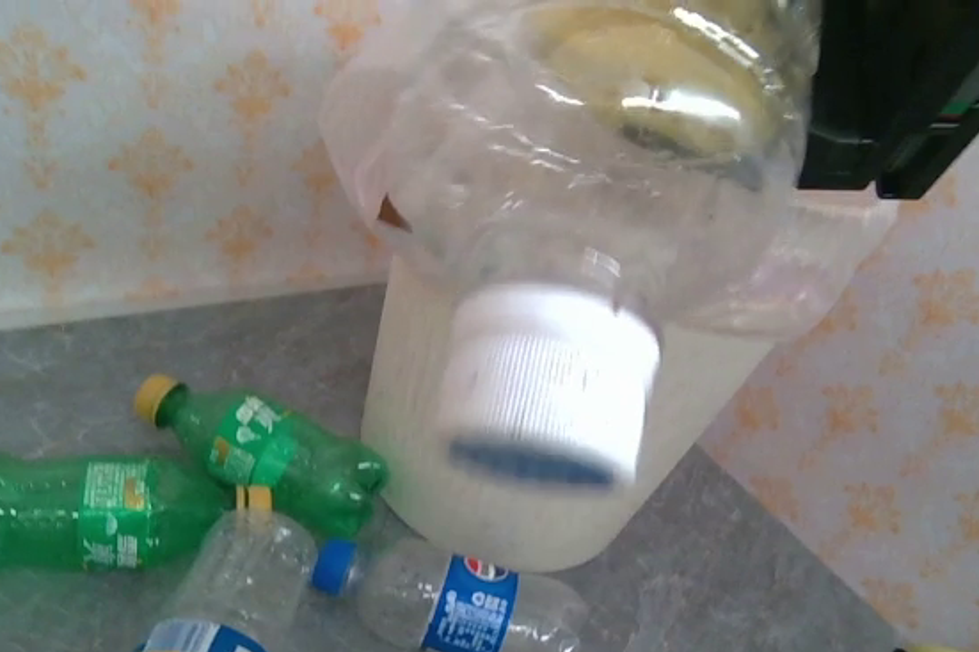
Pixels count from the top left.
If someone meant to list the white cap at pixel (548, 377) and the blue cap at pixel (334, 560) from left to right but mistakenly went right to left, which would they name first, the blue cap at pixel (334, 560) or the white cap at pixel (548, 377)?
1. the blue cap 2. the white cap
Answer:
2. the white cap
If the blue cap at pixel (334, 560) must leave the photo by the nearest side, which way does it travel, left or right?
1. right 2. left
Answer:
2. left
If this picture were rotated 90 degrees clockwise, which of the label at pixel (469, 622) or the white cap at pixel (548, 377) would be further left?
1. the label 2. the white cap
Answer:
1. the label
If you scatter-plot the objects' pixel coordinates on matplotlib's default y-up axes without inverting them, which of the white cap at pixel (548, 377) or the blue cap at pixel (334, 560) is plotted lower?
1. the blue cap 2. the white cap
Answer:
2. the white cap
